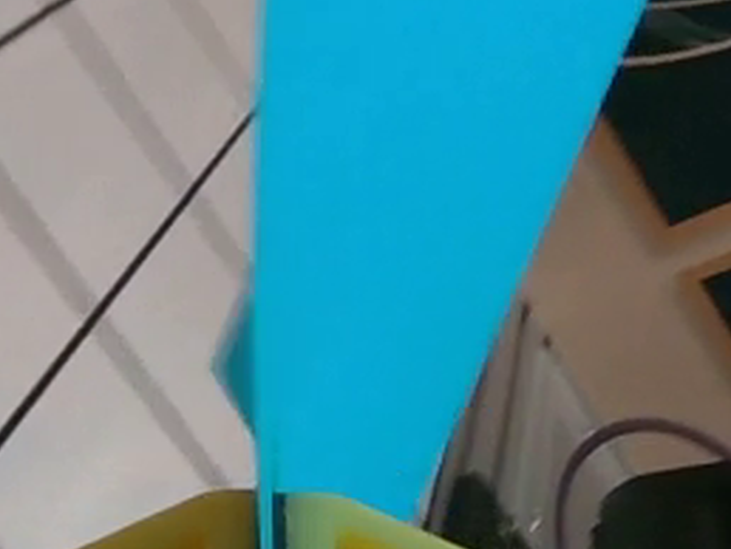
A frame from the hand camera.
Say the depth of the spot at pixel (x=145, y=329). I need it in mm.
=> The camera is 428 mm from the spot at pixel (x=145, y=329).
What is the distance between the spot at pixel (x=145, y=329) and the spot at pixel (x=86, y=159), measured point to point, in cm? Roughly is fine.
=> About 7 cm.
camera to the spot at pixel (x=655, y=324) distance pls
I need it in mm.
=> Depth: 794 mm.
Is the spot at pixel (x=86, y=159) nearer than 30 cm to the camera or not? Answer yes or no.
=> no
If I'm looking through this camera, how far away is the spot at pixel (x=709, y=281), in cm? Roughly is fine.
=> Estimated at 77 cm.
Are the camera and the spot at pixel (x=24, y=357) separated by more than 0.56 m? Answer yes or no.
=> no
